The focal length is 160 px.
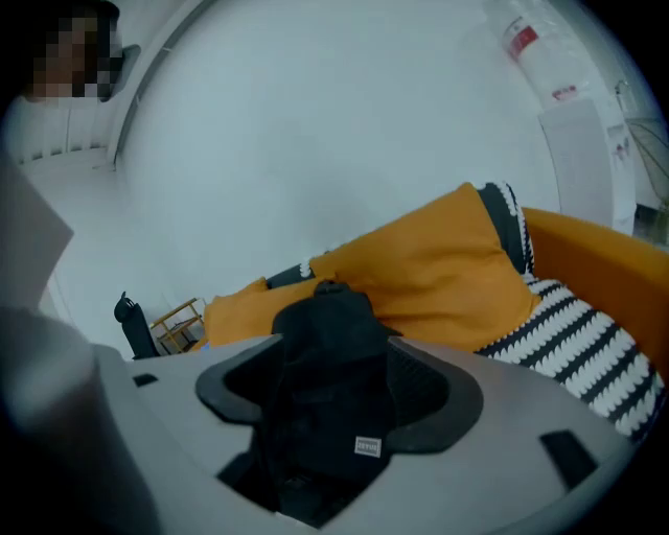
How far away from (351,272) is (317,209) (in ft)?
0.884

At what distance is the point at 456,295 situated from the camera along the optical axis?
26.6 cm

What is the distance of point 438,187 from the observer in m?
0.419

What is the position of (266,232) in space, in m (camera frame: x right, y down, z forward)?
(-0.280, -0.120, 0.608)

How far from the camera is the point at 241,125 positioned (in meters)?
0.454

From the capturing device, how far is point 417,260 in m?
0.318

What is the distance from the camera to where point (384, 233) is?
0.372m

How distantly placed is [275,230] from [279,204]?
0.104 metres

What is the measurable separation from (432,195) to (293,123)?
0.522 metres

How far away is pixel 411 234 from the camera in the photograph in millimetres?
338

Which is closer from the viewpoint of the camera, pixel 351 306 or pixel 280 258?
pixel 351 306

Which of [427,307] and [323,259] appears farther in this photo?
[323,259]

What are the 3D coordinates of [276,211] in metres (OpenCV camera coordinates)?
(-0.221, -0.192, 0.565)

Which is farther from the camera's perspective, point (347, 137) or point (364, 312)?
point (347, 137)

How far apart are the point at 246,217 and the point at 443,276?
0.707 metres

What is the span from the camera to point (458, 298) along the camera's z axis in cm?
26.3

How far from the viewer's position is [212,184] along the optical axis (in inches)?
22.55
